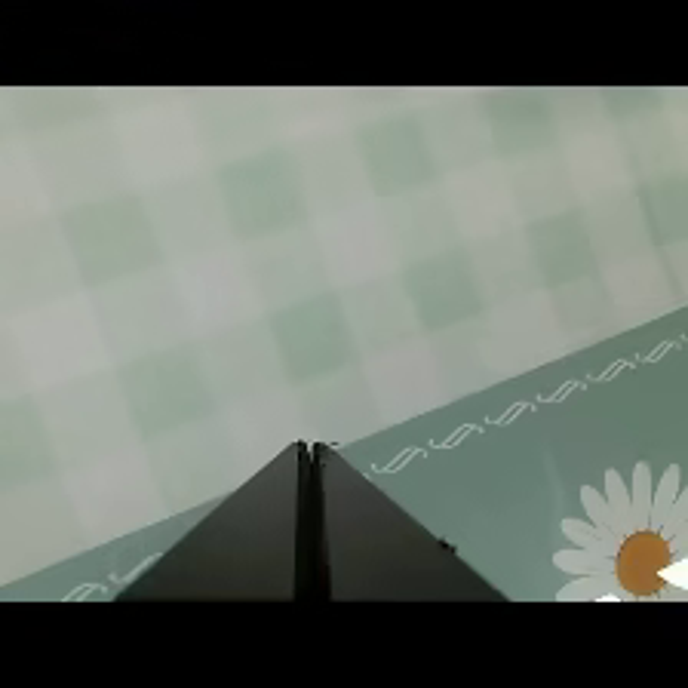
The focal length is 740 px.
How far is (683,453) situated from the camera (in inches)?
17.29

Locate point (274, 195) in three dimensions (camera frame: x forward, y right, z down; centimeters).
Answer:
(37.9, -2.4, -8.3)

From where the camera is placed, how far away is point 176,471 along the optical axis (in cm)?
36.0

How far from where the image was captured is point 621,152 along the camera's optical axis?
1.443ft

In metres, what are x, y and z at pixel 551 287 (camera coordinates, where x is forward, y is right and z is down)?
(0.422, 0.132, -0.040)

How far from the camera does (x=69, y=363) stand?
13.71 inches

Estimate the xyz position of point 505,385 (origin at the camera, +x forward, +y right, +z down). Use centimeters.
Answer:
(41.0, 10.3, 1.6)

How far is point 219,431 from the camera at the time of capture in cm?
36.7

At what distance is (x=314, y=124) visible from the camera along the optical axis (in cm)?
38.6

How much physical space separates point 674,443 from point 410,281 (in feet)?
0.625

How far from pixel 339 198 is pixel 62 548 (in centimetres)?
22.1

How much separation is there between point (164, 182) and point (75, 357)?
0.315 feet

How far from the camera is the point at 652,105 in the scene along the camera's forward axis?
44.6cm

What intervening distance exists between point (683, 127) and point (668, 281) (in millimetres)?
96

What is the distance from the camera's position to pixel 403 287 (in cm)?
39.7

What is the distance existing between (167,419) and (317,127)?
0.557 feet

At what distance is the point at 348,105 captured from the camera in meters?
0.392

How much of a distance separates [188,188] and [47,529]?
0.581 feet
